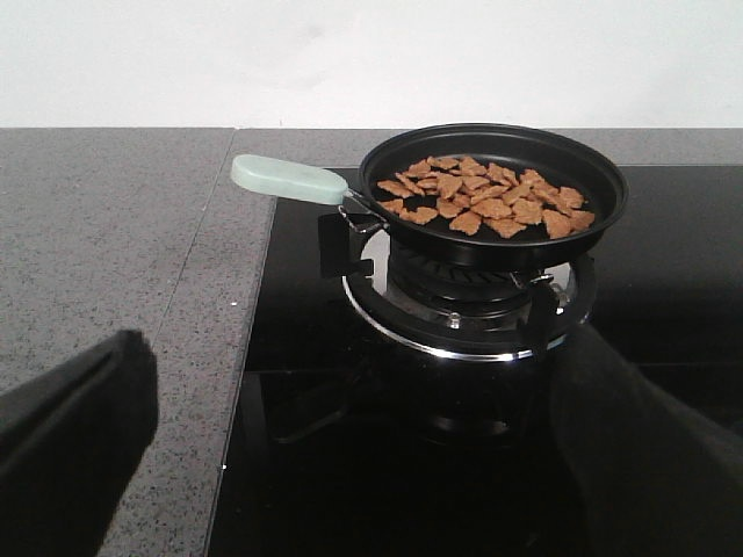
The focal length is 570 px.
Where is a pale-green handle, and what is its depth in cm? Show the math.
Location: (261, 174)
Edges: (231, 169), (346, 190)
Size in pixels = sqrt((346 - 231)^2 + (190 - 169)^2) = 117 px
True size ≈ 6.3 cm
Depth = focal length * true size / size in pixels = 570 * 6.3 / 117 = 30.7 cm
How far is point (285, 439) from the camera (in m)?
0.304
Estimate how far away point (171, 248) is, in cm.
44.8
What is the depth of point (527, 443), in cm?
30.2
